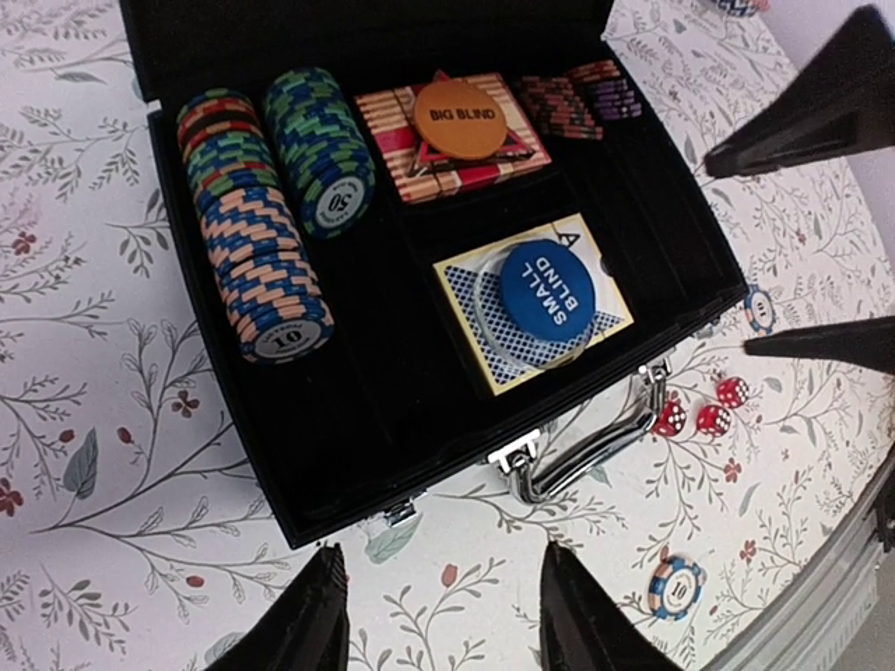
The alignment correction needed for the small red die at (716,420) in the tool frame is 169 mm to the right and 76 mm down.
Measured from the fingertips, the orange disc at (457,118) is 197 mm away.
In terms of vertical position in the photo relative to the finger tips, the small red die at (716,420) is further up.
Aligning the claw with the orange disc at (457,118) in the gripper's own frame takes 6 mm to the right and 86 mm up.
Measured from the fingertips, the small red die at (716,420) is 237 mm away.
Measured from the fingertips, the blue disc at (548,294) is 139 mm away.
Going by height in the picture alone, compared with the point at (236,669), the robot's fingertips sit higher.
